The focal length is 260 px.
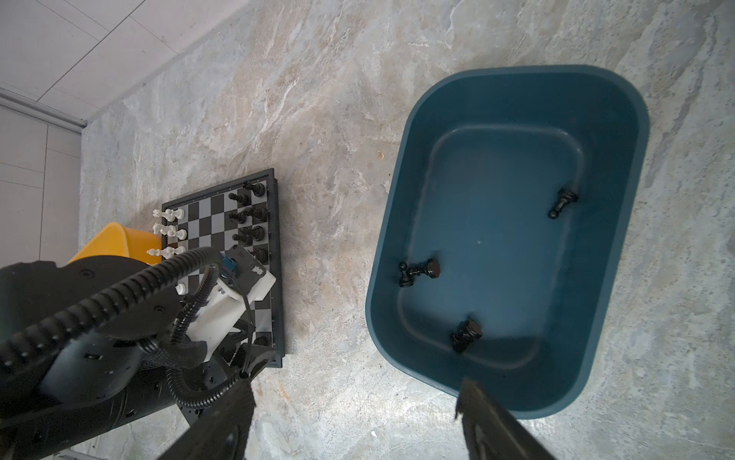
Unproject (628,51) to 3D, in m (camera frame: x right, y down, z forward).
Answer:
(0.240, -0.161, 0.226)

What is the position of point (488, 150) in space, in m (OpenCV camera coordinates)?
(0.138, -0.094, 0.265)

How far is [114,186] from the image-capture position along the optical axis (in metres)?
0.568

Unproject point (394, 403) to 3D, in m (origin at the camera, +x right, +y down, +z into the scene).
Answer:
(0.044, 0.161, 0.287)

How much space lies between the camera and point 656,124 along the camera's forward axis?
216 mm

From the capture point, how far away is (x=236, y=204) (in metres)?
0.381

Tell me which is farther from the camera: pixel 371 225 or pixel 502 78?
pixel 371 225

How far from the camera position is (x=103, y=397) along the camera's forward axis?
14.2 centimetres

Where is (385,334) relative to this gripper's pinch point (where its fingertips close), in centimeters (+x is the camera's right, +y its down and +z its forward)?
(3.1, 2.7, 15.3)

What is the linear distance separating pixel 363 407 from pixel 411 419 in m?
0.056

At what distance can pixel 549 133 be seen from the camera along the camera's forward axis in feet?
0.795

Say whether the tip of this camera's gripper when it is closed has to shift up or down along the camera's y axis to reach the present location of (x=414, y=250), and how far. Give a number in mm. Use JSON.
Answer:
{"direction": "up", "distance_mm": 48}

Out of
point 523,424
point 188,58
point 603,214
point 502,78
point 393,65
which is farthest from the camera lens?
point 188,58

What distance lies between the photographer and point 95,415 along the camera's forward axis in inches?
6.20

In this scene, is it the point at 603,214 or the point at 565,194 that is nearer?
the point at 603,214

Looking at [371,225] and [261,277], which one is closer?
[261,277]

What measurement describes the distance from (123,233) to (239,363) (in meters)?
0.345

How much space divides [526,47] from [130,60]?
715mm

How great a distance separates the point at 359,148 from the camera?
1.076ft

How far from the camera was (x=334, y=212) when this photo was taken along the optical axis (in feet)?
1.102

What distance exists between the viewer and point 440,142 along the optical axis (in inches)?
11.16

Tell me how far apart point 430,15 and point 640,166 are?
0.866 ft

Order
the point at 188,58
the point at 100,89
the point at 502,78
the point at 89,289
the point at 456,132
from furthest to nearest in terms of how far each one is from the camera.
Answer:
1. the point at 100,89
2. the point at 188,58
3. the point at 456,132
4. the point at 502,78
5. the point at 89,289

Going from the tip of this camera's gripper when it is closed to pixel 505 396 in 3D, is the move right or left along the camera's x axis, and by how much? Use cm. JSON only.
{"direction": "right", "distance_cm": 12.0}

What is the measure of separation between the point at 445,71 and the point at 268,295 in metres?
0.333

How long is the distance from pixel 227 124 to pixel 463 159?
0.380 meters

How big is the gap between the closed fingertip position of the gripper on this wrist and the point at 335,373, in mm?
244
